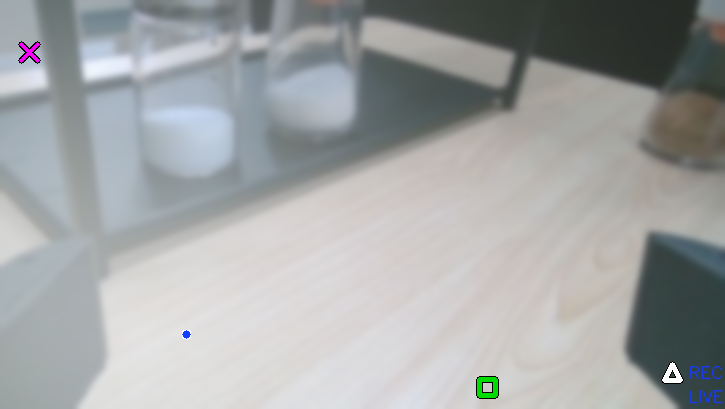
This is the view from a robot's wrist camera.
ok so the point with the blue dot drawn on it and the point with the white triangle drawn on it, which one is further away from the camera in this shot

The point with the blue dot drawn on it.

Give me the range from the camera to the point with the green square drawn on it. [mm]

234 mm.

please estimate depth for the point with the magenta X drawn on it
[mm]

1519 mm.

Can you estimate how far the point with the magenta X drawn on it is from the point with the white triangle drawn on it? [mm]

1812 mm.

